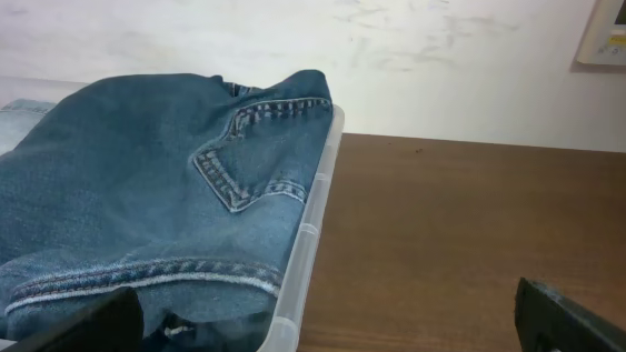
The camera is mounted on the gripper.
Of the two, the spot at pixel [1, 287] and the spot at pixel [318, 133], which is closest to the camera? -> the spot at pixel [1, 287]
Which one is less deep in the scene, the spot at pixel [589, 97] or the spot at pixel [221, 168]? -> the spot at pixel [221, 168]
